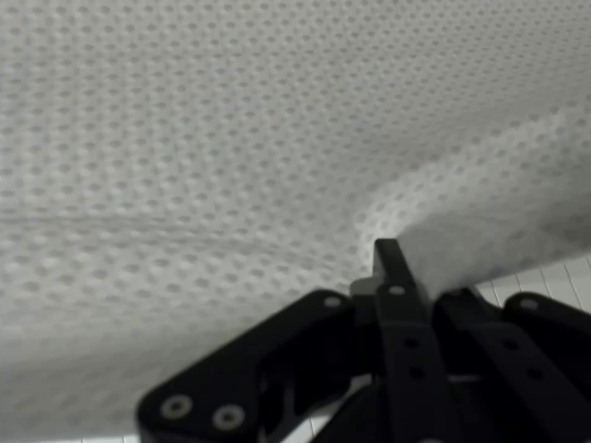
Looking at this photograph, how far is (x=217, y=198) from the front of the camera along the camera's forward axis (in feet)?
0.69

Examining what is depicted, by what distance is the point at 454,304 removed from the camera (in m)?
0.12

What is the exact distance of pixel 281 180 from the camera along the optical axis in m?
0.22

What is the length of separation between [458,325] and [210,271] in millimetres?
113

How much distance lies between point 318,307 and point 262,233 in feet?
0.31

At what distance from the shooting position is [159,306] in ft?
0.60

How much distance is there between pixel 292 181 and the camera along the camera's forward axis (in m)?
0.22

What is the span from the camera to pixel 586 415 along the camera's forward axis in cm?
7.2

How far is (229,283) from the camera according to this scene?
0.19 metres

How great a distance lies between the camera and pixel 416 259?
148mm

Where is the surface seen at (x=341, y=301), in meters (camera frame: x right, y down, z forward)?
(0.012, 0.021, 0.118)

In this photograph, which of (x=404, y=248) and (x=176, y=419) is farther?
(x=404, y=248)

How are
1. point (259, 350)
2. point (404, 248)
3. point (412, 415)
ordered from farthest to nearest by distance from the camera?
point (404, 248) > point (259, 350) > point (412, 415)

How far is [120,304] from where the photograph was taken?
7.22 inches

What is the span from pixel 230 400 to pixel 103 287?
118mm

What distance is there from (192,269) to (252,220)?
0.04 metres

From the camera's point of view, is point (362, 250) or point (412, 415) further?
point (362, 250)

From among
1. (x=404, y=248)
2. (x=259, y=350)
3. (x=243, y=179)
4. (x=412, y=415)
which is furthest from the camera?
(x=243, y=179)

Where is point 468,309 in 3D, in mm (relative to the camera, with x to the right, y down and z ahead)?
(45, 23, 116)

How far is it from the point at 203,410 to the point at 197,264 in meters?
0.11

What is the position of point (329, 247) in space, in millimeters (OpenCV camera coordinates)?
(15, 11, 201)

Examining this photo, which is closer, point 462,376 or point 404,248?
point 462,376
